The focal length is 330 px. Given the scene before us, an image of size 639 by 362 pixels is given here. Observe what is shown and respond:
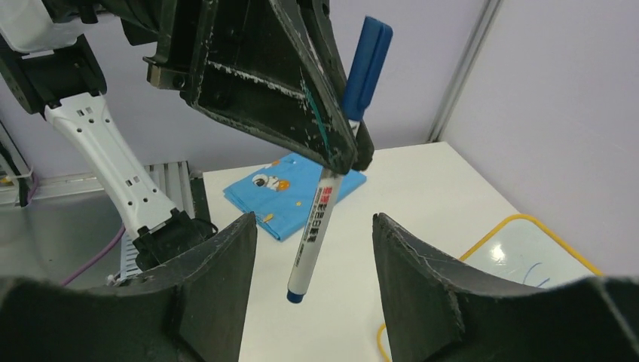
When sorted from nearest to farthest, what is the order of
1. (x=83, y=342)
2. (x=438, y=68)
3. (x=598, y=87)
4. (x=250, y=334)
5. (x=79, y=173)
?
(x=83, y=342)
(x=250, y=334)
(x=598, y=87)
(x=79, y=173)
(x=438, y=68)

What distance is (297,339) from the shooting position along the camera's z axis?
19.36 inches

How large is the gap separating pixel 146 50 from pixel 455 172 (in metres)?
0.758

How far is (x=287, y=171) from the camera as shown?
76.1cm

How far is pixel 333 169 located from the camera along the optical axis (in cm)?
13.7

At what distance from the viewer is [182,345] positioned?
68 mm

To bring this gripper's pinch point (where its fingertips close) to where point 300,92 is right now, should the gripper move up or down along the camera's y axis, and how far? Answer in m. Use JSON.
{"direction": "up", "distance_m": 0.055}

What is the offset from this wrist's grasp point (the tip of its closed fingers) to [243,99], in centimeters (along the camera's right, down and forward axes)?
(-3.3, -5.5, 0.3)

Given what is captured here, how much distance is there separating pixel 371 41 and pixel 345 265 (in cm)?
52.2

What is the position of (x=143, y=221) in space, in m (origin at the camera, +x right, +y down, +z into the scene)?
(-0.226, 0.051, 0.420)

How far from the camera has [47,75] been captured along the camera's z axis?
0.386 m

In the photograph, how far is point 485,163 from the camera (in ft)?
2.819

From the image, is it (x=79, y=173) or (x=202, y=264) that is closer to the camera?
(x=202, y=264)

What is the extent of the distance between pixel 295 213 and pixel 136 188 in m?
0.312

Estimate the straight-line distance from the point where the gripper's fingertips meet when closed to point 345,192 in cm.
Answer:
59.0

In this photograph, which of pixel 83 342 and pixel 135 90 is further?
pixel 135 90

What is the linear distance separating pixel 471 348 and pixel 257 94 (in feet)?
0.415

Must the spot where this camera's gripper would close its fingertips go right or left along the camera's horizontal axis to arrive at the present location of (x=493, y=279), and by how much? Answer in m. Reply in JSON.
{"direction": "right", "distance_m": 0.044}

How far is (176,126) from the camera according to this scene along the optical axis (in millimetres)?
694

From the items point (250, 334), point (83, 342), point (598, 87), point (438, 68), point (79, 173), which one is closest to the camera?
point (83, 342)

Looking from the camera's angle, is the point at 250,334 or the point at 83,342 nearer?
the point at 83,342

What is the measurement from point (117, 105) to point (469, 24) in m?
0.810

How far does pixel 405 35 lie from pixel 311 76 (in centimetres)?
71.4

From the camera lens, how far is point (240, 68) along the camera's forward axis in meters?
0.150

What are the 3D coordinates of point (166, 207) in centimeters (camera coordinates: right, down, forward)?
(-20.7, 3.5, 44.3)

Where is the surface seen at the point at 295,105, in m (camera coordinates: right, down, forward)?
(-0.010, -0.033, 0.140)

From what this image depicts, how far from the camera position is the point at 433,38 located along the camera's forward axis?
2.561ft
